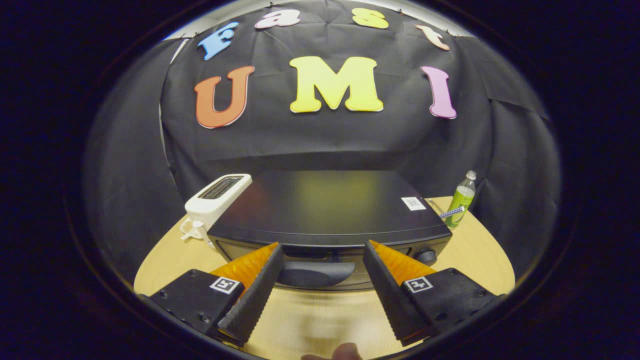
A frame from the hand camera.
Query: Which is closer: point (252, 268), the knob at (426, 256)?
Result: point (252, 268)
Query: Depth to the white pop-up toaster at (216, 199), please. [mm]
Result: 297
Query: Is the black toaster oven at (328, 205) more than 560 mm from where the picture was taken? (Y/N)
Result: N.
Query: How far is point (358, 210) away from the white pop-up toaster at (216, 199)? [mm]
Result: 299
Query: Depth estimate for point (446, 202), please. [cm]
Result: 52.0
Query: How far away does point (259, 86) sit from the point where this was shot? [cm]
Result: 50.3
